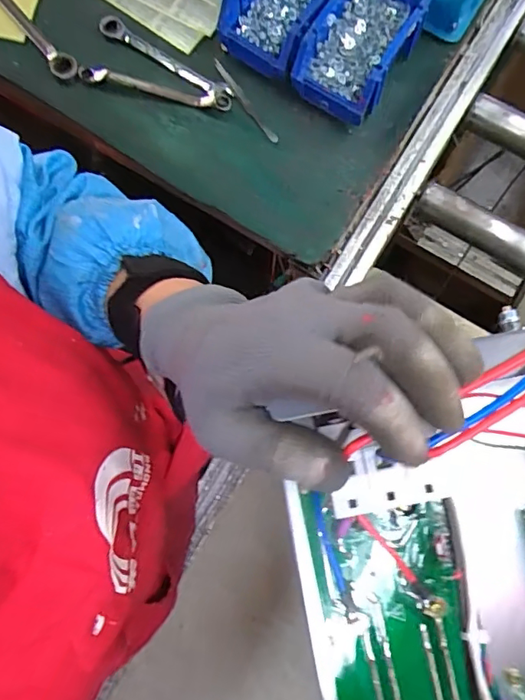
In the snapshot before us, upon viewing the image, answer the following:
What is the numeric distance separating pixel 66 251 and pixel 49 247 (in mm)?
12

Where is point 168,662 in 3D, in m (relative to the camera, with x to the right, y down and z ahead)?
(-0.098, 0.333, 0.556)

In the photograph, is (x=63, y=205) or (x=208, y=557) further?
(x=208, y=557)

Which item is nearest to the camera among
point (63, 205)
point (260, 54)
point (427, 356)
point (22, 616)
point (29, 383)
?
point (427, 356)

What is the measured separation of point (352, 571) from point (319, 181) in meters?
0.47

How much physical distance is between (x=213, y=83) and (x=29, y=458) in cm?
56.1

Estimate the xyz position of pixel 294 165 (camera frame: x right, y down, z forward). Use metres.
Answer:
(0.041, -0.225, 0.649)

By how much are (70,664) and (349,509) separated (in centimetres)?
14.9

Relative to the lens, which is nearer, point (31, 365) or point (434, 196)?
point (31, 365)

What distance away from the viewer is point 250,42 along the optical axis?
0.63 m

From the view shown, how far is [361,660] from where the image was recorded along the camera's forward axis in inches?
12.55

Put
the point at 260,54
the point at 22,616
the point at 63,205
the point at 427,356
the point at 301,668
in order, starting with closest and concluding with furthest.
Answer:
1. the point at 427,356
2. the point at 22,616
3. the point at 63,205
4. the point at 301,668
5. the point at 260,54

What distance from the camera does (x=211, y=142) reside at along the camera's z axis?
2.160ft

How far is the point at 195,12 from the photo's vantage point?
0.68 m

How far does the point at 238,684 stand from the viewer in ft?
1.83

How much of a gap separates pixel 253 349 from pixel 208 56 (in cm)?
57.4

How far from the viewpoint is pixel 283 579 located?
0.58m

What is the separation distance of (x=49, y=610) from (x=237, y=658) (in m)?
0.39

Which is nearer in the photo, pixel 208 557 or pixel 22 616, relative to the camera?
pixel 22 616

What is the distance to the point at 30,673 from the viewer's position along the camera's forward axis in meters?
0.23

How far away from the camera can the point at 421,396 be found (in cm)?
20.4

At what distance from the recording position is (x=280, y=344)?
0.707 feet

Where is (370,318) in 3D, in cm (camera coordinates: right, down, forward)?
(4.4, -1.2, 20.8)
